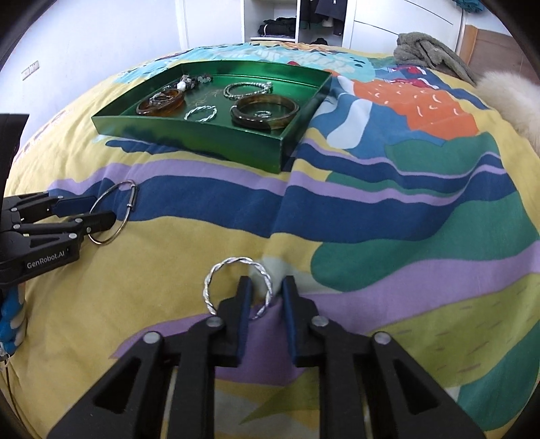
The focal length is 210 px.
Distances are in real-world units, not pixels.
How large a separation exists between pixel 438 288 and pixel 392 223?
0.170 ft

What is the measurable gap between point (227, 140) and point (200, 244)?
0.08 meters

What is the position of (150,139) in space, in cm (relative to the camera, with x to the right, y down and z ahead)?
(-12.5, -9.4, 18.2)

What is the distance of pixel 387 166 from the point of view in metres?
0.14

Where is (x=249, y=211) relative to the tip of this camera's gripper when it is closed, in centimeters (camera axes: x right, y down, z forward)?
(-1.2, -4.7, 0.3)

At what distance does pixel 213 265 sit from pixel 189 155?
10.7cm

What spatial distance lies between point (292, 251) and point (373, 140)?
126 mm

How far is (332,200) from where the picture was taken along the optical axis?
127 millimetres

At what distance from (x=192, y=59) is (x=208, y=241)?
0.64 meters

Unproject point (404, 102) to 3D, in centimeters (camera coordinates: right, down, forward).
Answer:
(19.1, -17.4, 20.2)

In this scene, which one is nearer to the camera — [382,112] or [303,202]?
[303,202]

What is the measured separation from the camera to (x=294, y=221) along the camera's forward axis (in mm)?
123

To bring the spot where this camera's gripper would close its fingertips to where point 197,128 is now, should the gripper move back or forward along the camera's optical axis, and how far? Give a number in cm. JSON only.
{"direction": "forward", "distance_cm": 1.9}

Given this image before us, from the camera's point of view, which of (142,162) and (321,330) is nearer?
(321,330)

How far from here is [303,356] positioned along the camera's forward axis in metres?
0.06

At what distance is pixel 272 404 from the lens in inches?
2.80

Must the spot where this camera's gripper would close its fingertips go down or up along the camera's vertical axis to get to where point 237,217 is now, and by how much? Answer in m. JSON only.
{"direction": "up", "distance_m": 0.043}

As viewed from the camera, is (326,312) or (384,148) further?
(384,148)

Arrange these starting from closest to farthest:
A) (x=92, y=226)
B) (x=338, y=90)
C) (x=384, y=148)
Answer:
1. (x=92, y=226)
2. (x=384, y=148)
3. (x=338, y=90)

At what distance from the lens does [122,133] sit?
19.2cm

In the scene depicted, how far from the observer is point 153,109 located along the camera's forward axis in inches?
8.23

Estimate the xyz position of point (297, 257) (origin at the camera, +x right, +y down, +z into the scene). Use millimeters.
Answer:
(17, 17, 112)

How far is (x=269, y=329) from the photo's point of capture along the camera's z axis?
0.09m

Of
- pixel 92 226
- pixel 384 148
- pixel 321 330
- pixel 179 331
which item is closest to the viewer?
pixel 321 330

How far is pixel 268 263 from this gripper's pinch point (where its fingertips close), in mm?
25

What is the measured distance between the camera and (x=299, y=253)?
0.369 feet

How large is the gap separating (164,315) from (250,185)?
0.335ft
